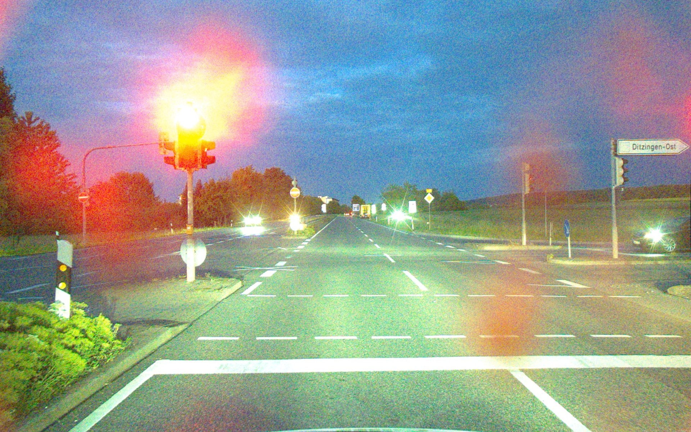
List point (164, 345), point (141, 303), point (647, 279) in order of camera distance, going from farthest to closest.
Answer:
point (647, 279)
point (141, 303)
point (164, 345)

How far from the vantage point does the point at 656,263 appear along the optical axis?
17999 mm

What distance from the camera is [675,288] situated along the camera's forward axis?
39.1ft

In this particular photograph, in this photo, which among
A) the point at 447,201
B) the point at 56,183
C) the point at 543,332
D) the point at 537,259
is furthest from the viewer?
the point at 447,201

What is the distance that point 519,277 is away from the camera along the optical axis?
14.5 meters

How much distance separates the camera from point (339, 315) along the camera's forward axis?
8.82 metres

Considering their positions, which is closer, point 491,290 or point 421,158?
point 491,290

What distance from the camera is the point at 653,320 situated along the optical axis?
8.64m

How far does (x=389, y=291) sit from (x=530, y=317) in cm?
357

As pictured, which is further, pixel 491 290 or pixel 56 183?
pixel 56 183

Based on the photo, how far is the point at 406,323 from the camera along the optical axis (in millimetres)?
8137

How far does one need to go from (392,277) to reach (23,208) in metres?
33.2

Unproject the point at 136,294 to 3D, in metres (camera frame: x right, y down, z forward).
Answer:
(-3.84, 1.40, 10.42)

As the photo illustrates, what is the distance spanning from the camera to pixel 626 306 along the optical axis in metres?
9.97

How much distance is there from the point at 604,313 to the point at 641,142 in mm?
11780

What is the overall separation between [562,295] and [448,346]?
5.43 m

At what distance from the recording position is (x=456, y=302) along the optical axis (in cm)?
1011

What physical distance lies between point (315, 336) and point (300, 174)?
2921cm

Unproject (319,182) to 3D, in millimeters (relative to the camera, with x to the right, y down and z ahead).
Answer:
(-2027, -1783, 36696)

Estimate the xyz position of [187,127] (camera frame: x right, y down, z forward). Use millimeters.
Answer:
(-3226, -1598, 11465)

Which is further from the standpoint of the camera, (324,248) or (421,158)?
(421,158)

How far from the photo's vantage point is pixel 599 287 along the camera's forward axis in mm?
12698

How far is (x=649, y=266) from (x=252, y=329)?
45.6 feet
